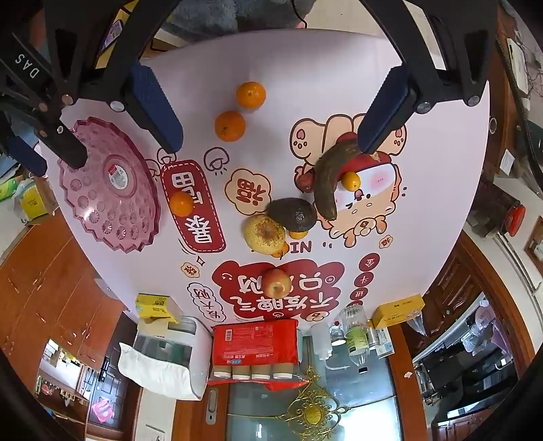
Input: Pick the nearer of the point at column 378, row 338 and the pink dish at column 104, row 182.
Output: The pink dish at column 104, row 182
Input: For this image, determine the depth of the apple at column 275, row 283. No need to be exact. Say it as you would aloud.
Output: Forty-two centimetres
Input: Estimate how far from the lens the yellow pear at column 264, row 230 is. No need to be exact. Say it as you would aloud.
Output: Thirty-four centimetres
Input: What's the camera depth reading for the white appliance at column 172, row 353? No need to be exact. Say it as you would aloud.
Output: Forty-eight centimetres
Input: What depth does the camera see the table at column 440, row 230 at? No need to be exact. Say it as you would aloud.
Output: Forty-one centimetres
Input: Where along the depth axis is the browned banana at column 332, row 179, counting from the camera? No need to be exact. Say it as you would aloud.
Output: Twenty-nine centimetres
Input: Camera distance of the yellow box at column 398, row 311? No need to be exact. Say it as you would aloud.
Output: Fifty-four centimetres
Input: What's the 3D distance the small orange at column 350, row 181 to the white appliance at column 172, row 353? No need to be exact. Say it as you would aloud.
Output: Sixty-seven centimetres
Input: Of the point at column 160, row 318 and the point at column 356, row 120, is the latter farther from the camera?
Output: No
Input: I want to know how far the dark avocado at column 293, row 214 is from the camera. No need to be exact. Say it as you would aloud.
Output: Thirty-three centimetres
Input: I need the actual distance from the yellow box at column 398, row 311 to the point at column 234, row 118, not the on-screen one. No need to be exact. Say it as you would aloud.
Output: Seventy-one centimetres
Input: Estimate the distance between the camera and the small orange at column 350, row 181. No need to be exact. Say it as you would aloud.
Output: Thirty-one centimetres
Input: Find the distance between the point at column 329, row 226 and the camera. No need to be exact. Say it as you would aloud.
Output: Forty centimetres
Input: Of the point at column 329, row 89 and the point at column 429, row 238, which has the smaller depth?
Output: The point at column 329, row 89
